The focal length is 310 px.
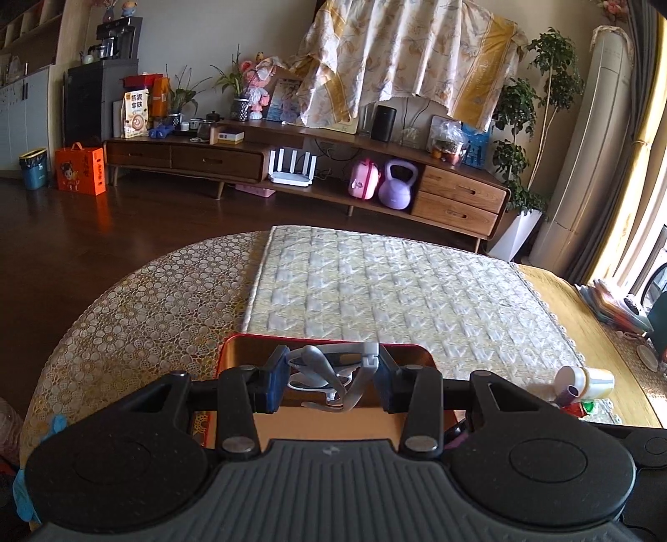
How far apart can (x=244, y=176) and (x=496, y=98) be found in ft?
4.894

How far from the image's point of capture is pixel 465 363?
0.352m

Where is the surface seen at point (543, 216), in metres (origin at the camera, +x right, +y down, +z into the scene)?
(1.361, -0.395, 1.631)

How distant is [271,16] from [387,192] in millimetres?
1303

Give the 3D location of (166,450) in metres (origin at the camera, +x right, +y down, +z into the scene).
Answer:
(-0.036, 0.037, 0.054)

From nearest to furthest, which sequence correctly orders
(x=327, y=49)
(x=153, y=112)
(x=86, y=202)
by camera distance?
(x=327, y=49) → (x=86, y=202) → (x=153, y=112)

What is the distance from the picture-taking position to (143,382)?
25.4 cm

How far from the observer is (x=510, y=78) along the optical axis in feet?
4.172

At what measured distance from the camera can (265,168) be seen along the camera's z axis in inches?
63.72

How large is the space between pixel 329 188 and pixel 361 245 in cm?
129.8

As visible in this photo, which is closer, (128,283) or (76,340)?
(76,340)

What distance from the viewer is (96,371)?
0.244 m

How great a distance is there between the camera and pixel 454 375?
1.092 ft

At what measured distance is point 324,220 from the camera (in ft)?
5.711

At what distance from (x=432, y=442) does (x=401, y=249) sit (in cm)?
51.6

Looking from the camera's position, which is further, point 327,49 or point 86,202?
point 86,202

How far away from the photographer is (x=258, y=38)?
1.427m

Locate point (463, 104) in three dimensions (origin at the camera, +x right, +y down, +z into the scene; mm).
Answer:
(762, -993, 1472)

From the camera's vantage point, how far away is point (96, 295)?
96.5 centimetres

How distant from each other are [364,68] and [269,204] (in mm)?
971

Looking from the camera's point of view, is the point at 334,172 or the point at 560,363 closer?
the point at 560,363

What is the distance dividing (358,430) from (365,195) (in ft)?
4.936

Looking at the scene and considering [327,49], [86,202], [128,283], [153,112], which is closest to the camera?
[128,283]
